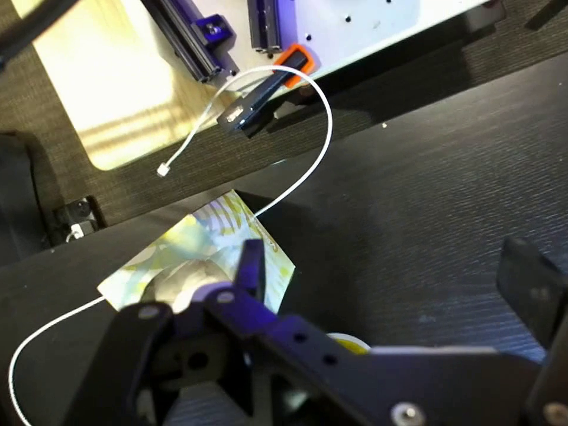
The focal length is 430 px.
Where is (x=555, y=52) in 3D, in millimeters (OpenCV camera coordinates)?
(667, -395, 1038)

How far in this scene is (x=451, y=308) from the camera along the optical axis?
1.541ft

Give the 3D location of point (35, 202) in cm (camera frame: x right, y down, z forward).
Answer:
(-73.5, -3.2, 132.5)

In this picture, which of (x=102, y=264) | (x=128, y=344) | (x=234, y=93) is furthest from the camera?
(x=102, y=264)

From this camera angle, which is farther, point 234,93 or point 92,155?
point 92,155

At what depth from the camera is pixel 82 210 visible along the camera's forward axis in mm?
1313

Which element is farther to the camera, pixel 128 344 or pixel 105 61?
pixel 105 61

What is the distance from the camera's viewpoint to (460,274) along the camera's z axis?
462 millimetres

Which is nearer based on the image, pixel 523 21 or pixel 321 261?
pixel 321 261

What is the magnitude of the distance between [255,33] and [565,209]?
35.4 cm

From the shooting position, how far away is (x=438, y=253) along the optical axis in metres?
0.46

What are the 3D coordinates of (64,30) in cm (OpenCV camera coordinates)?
(-22.4, -18.7, 45.5)

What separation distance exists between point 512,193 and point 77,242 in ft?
1.63

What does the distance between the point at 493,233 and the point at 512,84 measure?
0.497 ft

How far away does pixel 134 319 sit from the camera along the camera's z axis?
105 mm

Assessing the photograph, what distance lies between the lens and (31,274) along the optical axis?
553mm

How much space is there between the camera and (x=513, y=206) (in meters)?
0.44

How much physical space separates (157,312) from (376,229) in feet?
1.26

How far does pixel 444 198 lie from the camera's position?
1.479ft

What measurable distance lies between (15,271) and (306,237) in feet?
1.21

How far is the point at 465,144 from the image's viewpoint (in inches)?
17.24

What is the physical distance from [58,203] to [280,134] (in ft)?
2.38

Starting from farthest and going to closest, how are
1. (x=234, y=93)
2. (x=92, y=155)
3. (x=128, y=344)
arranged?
(x=92, y=155) → (x=234, y=93) → (x=128, y=344)
